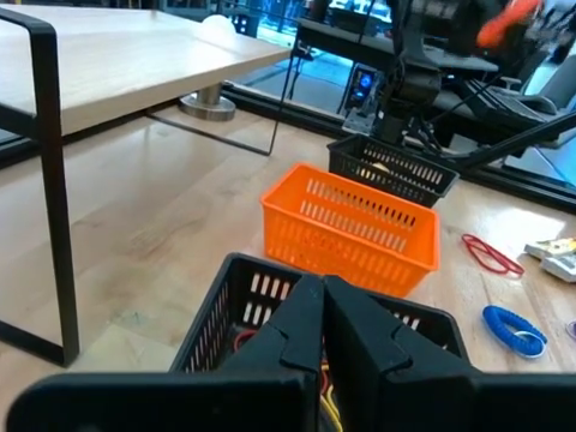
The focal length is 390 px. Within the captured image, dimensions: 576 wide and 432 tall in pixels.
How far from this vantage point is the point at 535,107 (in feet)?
3.90

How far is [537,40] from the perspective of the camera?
42.6 centimetres

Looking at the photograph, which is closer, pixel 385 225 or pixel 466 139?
pixel 385 225

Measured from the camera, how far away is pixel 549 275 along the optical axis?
0.45 meters

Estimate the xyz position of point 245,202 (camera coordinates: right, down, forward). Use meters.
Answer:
(-0.048, -0.015, 0.439)

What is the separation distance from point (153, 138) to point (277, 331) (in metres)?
0.51

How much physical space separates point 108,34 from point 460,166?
597mm

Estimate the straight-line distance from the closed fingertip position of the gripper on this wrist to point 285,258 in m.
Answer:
0.24

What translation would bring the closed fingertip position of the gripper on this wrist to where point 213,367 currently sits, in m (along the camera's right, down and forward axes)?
(-0.055, 0.073, 0.128)

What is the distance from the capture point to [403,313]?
0.26 meters

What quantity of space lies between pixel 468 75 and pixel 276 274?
1214 mm

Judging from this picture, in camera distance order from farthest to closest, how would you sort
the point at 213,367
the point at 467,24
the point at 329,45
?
the point at 329,45
the point at 467,24
the point at 213,367

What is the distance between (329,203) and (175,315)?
205mm

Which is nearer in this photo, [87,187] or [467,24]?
[87,187]

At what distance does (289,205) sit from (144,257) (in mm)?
152

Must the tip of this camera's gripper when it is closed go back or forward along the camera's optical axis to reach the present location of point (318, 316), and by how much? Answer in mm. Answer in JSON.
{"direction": "back", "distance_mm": 31}

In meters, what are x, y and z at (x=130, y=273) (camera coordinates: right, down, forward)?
(-0.123, 0.044, 0.301)

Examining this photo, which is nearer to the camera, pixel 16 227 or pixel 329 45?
pixel 16 227

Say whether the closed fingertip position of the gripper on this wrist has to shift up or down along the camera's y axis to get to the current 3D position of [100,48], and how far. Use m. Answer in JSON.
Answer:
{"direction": "up", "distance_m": 0.137}

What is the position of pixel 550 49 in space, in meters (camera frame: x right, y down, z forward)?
(0.289, -0.183, 0.429)

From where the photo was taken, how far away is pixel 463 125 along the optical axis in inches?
35.84

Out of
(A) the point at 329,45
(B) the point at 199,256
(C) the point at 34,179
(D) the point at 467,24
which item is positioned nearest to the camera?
(B) the point at 199,256

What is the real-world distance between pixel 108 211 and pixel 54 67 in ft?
0.78

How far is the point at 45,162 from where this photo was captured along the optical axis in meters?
0.16

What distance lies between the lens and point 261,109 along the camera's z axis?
2.403ft

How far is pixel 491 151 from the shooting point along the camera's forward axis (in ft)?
2.24

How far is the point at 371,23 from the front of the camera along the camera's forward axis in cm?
109.7
